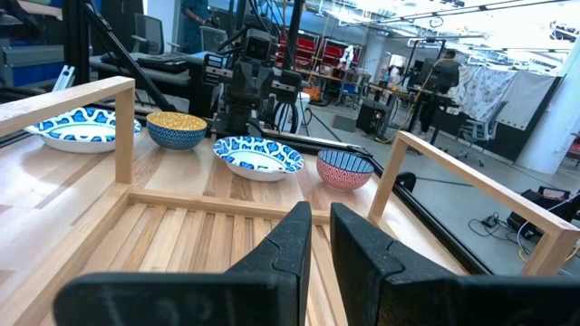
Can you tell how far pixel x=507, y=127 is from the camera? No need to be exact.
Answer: 5.37 m.
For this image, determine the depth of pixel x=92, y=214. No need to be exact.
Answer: 0.33 m.
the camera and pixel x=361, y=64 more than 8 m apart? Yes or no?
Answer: No.
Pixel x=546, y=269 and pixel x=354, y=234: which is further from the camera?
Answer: Pixel x=546, y=269.
